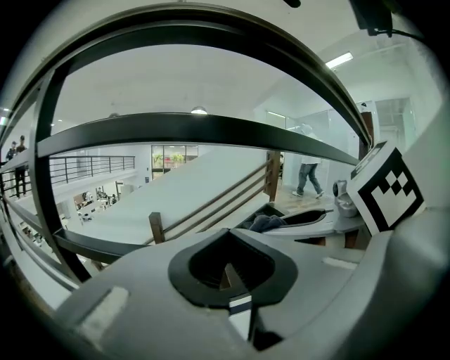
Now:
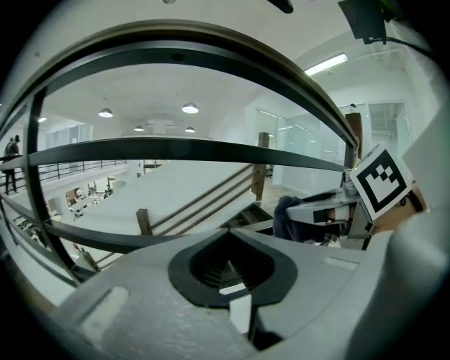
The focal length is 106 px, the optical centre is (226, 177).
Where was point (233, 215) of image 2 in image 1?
[247, 217]
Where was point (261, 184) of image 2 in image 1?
[275, 185]
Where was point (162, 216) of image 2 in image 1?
[176, 220]
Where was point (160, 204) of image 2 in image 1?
[173, 208]
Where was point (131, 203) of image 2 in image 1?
[142, 207]
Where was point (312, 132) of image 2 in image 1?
[320, 132]
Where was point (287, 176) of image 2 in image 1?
[297, 176]
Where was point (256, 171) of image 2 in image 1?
[269, 172]
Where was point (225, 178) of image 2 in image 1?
[238, 180]
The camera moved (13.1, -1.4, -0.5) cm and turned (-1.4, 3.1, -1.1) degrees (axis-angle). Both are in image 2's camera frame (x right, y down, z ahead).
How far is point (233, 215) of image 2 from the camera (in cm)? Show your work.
Same point in image 1: (247, 217)
Lens distortion: small
Corrected for the turn = (247, 217) rotated by (1.4, -3.1, 1.1) degrees = (240, 214)
Disparity in x = 240 − 233 = 7 px, too small to triangulate
Depth ≈ 184.0 cm
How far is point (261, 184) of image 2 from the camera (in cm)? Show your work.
Same point in image 1: (275, 185)
Lens distortion: small
Corrected for the turn = (275, 185) rotated by (1.4, -3.1, 1.1) degrees = (268, 183)
Disparity in x = 268 − 261 = 7 px, too small to triangulate
Depth ≈ 185.9 cm
